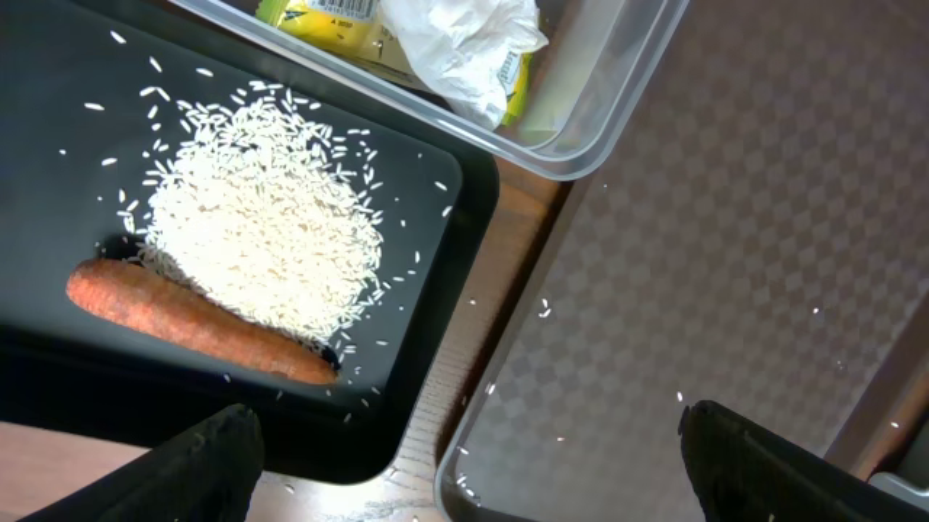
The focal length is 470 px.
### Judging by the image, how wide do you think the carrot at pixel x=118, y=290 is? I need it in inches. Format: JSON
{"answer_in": 0.9}

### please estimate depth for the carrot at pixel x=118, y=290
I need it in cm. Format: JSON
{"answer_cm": 20.8}

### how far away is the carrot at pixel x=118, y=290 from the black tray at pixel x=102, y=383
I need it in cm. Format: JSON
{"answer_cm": 6.5}

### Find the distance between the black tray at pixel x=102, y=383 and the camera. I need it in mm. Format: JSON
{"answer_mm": 238}

